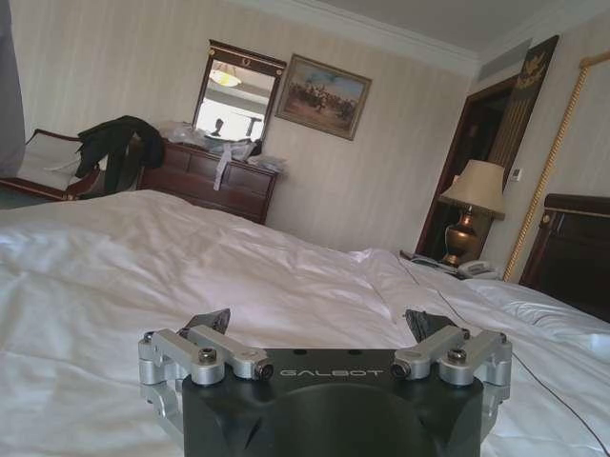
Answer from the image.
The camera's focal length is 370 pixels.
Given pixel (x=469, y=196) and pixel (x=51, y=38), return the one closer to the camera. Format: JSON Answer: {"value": "pixel (x=469, y=196)"}
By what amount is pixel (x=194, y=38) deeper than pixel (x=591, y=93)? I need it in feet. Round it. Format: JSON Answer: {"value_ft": 5}
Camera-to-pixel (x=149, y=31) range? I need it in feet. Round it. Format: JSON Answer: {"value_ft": 12}
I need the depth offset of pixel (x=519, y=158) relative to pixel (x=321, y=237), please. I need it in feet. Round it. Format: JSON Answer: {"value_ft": -4}
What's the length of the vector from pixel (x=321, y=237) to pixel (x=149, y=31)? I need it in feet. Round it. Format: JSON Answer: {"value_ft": 9}
